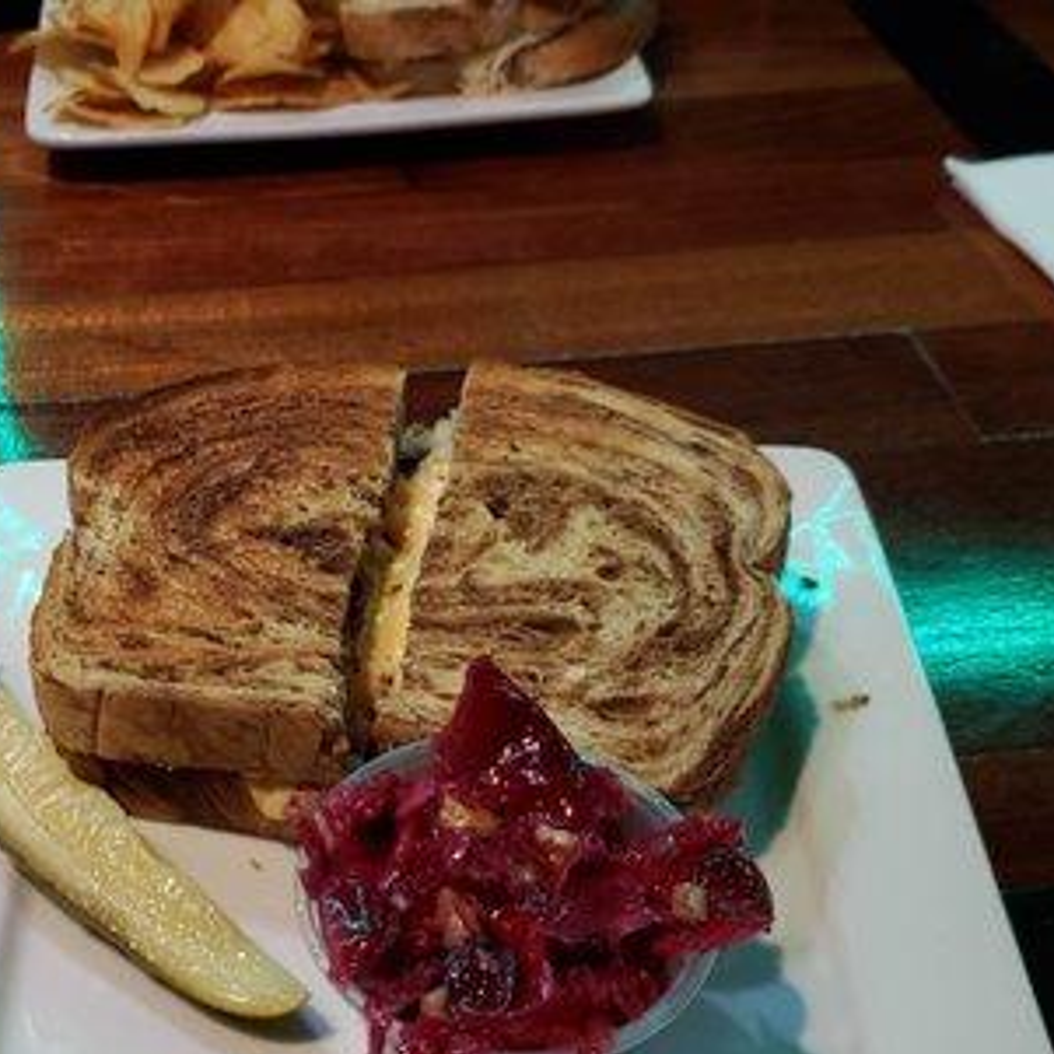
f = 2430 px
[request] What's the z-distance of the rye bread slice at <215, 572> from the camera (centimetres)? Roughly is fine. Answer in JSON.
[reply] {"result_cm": 55}
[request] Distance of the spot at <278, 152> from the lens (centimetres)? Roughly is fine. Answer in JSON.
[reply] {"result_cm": 77}
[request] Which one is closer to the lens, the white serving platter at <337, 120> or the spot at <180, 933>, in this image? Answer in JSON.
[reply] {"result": "spot at <180, 933>"}
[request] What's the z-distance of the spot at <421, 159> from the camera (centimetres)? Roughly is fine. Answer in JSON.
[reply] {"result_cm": 77}
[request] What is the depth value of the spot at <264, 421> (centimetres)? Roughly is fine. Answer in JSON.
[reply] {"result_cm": 59}
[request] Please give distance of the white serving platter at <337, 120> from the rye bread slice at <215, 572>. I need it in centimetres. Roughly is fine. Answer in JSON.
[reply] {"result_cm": 26}
